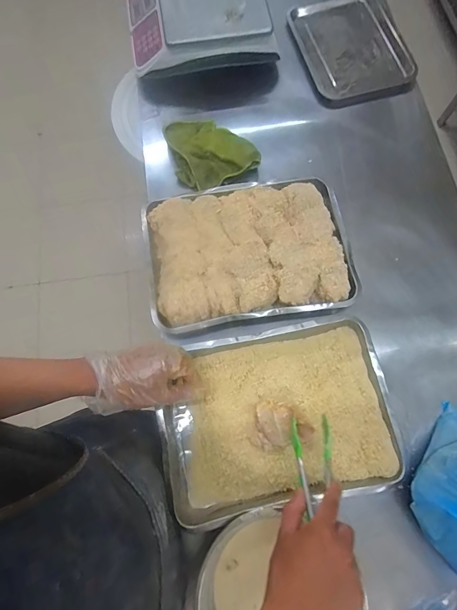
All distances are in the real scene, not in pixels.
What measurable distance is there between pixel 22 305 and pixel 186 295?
1299mm

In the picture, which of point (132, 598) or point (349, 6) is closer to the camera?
point (132, 598)

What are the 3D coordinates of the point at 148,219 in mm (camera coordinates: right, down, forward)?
(-155, -166, 680)

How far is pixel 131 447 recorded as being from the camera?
0.510 m

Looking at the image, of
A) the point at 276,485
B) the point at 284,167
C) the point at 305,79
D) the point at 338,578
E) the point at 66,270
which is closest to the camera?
the point at 338,578

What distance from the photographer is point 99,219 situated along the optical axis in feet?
5.396

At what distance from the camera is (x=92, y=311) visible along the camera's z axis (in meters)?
1.606

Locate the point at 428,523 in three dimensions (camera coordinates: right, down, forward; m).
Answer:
(0.302, 0.331, 0.527)

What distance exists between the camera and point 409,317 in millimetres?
664

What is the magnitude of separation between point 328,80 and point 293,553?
0.958 m

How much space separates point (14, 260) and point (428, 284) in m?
1.673

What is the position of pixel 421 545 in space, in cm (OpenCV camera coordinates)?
(30.8, 38.4, 55.7)

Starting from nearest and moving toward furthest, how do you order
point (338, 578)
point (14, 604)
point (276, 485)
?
point (14, 604), point (338, 578), point (276, 485)

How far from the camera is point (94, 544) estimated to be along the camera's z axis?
278 millimetres

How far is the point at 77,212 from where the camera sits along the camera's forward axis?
1.655 metres

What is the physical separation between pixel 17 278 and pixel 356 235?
149.3 centimetres

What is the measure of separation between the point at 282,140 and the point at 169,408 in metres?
0.628

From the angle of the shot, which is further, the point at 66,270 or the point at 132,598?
the point at 66,270

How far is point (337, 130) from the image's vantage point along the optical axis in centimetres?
81.5

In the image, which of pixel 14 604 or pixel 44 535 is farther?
pixel 44 535

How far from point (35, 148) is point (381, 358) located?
1.774 m

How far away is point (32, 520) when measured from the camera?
23.6 cm

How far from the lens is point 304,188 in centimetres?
68.8
